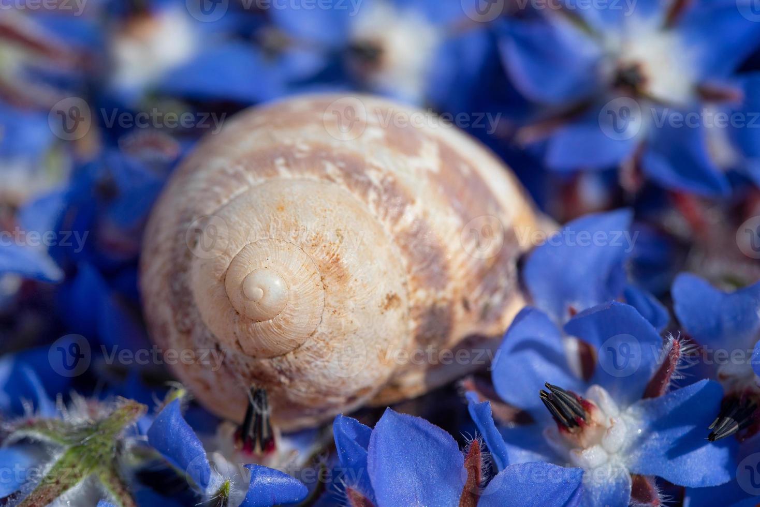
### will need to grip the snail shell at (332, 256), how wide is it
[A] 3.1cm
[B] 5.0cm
A

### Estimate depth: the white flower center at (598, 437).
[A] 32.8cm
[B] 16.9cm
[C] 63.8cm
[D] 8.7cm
D

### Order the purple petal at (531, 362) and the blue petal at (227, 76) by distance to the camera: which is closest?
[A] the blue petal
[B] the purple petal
B

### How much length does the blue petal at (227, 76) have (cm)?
1.2cm

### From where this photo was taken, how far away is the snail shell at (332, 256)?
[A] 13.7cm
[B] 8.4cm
B

